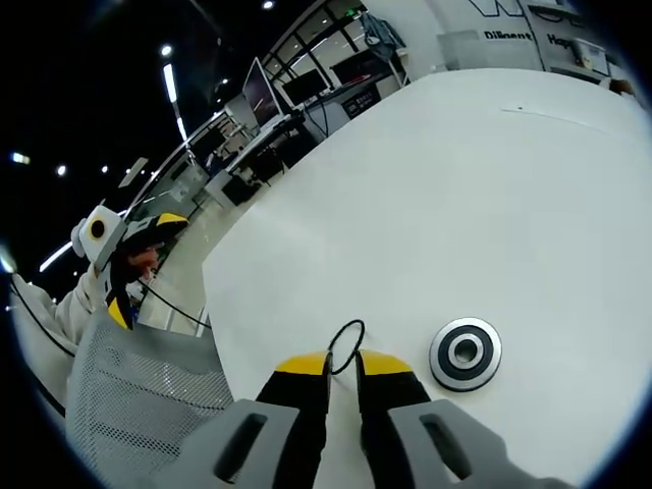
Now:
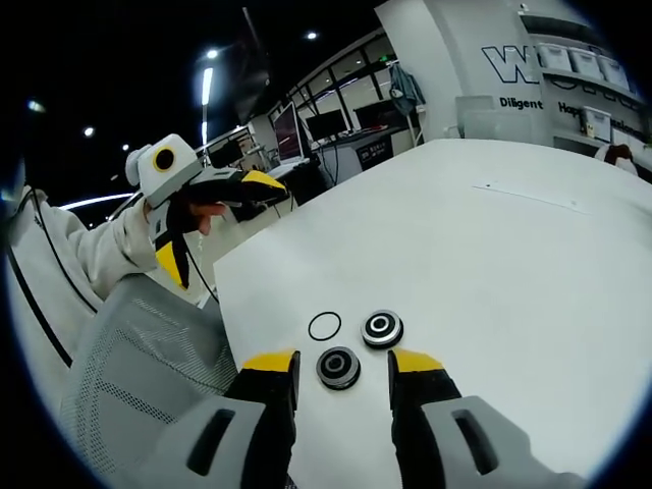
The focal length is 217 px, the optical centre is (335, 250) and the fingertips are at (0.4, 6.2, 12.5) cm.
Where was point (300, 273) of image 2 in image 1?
[304, 245]
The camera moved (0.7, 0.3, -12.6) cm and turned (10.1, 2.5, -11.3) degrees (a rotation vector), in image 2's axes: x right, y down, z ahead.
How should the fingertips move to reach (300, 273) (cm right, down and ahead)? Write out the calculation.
Match in image 1: (304, 245)
Lens distortion: small
Without the rotation = (304, 245) rotated by (-10.1, -2.5, 11.3) degrees = (292, 276)
Parallax in x = 292 - 300 = -8 px, too small to triangulate
Estimated depth ≈ 36.9 cm
Right of the camera ≈ -6.2 cm
Down from the camera ≈ 4.0 cm
From the fingertips = (right, down, depth) - fingertips = (-6.2, 4.0, 36.9) - (0.4, 6.2, 12.5) = (-6.6, -2.2, 24.4) cm
Between the fingers? no
